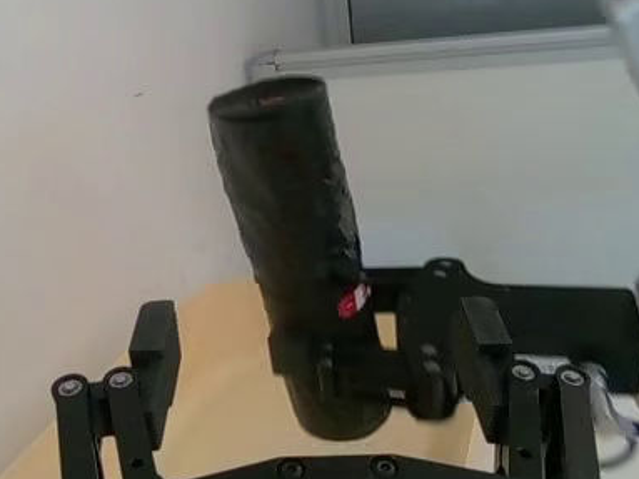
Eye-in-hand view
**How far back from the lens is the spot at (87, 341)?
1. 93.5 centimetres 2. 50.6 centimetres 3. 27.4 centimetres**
2

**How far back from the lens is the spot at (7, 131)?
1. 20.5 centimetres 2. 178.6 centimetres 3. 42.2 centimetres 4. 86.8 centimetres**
3

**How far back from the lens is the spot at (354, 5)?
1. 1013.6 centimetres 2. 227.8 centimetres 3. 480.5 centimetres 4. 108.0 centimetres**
4

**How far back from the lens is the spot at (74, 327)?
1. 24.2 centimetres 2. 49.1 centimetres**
2

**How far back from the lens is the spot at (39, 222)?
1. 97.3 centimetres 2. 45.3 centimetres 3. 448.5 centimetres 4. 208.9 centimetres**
2

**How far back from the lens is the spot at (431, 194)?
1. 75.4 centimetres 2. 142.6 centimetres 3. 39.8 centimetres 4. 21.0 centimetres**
1

